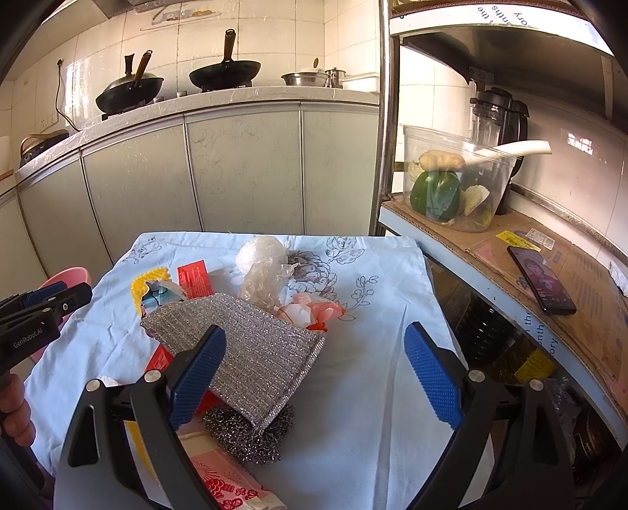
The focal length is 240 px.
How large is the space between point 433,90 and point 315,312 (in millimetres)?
845

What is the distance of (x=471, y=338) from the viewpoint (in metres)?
0.56

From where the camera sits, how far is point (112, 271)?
11.98 inches

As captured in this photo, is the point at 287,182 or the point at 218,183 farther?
the point at 287,182

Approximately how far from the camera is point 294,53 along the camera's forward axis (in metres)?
1.01

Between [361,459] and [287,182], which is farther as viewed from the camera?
[287,182]

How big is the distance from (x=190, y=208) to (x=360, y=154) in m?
0.69

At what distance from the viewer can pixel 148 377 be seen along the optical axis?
0.06 meters

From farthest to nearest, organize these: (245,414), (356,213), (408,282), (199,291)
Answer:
(356,213), (408,282), (199,291), (245,414)

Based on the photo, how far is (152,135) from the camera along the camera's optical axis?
557mm

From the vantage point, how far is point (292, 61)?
3.396 ft

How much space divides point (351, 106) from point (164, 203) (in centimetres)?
77.1

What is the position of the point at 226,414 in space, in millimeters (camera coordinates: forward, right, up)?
(138, -63, -111)

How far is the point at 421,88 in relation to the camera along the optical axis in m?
0.65

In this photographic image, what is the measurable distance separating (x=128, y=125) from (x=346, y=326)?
0.81 metres

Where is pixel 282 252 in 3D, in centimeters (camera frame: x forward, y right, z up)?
(30.8, -4.2, 0.9)

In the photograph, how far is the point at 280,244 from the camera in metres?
0.31

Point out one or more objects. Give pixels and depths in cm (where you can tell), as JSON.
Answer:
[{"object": "silver scouring cloth", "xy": [251, 345], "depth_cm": 17.1}, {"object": "phone", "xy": [542, 279]}, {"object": "metal shelf", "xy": [472, 289], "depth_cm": 31.0}, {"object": "steel wool ball", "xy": [251, 436], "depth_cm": 11.7}]
